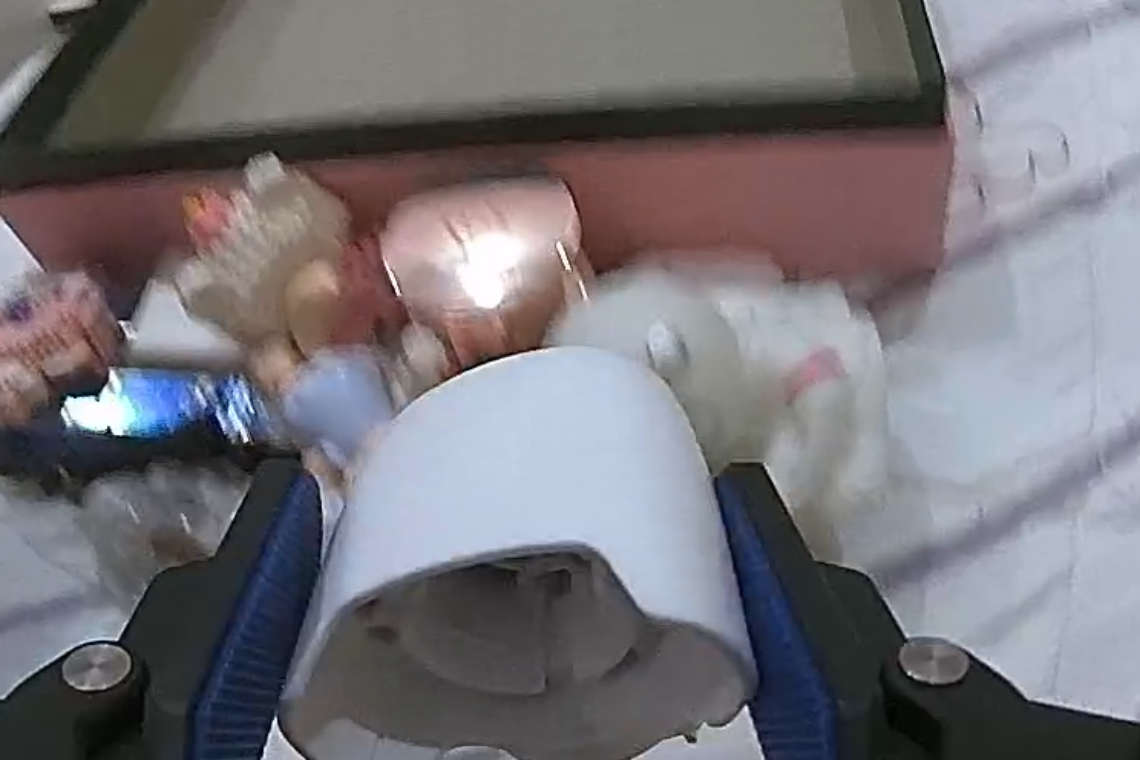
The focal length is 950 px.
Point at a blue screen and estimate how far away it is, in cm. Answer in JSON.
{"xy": [143, 425], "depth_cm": 23.6}
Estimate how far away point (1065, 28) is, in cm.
27.4
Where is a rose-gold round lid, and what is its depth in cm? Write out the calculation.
Pixel: (478, 259)
Endpoints: (395, 291), (582, 250)
Apparent size = √((582 − 395)² + (291 − 250)²) = 191 px
Actual size ≈ 4.2 cm
Depth = focal length × actual size / apparent size = 950 × 4.2 / 191 = 20.9 cm
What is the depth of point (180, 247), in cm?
27.0
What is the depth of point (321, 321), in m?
0.219
